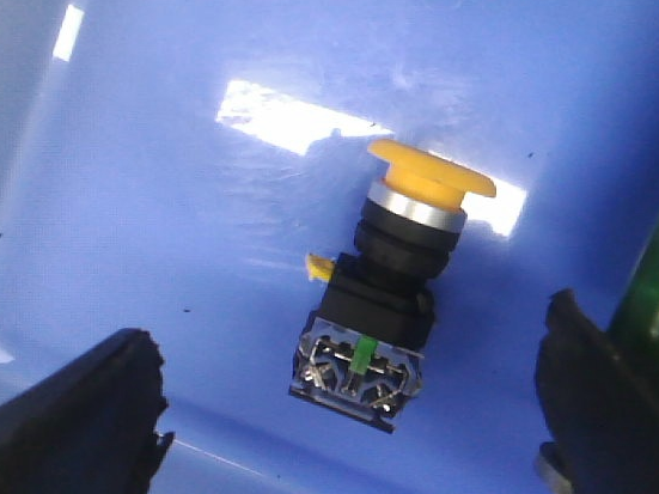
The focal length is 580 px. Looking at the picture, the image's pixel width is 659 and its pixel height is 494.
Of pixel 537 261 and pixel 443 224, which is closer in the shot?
pixel 443 224

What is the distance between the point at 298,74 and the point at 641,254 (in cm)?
11.3

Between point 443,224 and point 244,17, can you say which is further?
point 244,17

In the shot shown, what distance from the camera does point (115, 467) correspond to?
0.310 ft

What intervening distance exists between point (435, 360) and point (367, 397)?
1.37 inches

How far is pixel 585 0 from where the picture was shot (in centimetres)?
17.6

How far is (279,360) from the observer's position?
0.659ft

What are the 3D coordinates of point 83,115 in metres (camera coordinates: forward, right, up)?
(0.193, -0.080, 0.043)

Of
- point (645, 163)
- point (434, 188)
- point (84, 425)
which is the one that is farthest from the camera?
point (645, 163)

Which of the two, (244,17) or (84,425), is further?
(244,17)

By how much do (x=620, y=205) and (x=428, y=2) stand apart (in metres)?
0.09

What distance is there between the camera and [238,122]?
190mm

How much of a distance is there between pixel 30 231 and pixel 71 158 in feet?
0.09

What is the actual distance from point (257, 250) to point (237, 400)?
52mm

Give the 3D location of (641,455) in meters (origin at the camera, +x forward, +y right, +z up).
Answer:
(0.078, 0.041, -0.028)

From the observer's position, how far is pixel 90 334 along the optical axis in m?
0.20

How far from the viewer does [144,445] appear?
105mm

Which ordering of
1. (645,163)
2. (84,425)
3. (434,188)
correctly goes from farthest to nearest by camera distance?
(645,163), (434,188), (84,425)

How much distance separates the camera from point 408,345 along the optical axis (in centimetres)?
17.0

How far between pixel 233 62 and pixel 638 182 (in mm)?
134

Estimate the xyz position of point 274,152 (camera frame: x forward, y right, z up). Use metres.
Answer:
(0.191, -0.018, 0.031)

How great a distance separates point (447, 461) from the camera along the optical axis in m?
0.20

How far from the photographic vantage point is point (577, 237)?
0.19m
